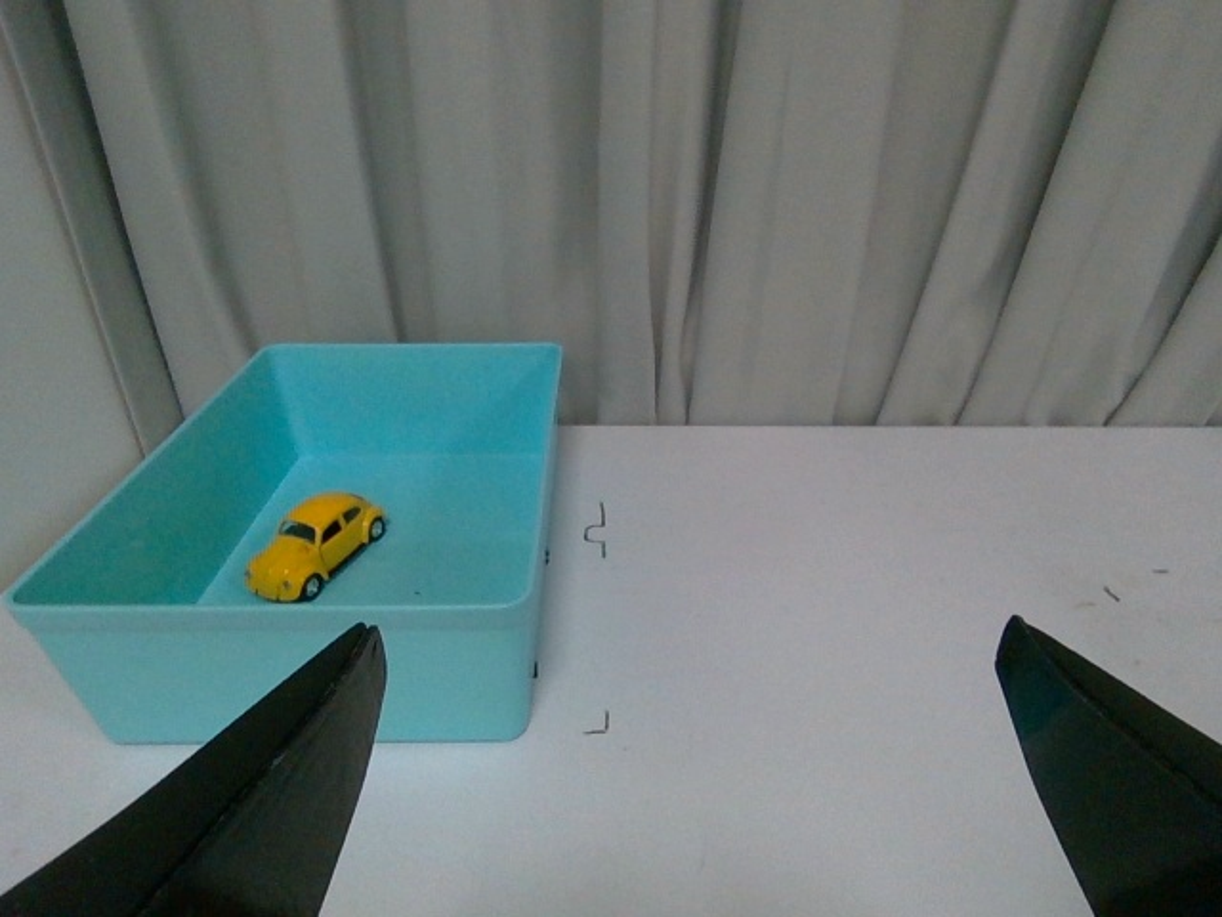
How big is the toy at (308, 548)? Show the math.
Physical size ≈ 8.8 cm
Edge pixels: (259, 595), (362, 498)
Size in the image = √((362 - 259)² + (595 - 498)²) = 141 px
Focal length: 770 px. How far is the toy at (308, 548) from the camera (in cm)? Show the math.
Depth = focal length × physical size / size in the image = 770 × 8.8 / 141 = 48.1 cm
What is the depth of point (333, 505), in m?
0.497
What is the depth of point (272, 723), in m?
0.079
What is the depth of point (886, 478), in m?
0.641
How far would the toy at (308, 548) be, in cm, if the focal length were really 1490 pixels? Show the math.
Depth = focal length × physical size / size in the image = 1490 × 8.8 / 141 = 93.0 cm
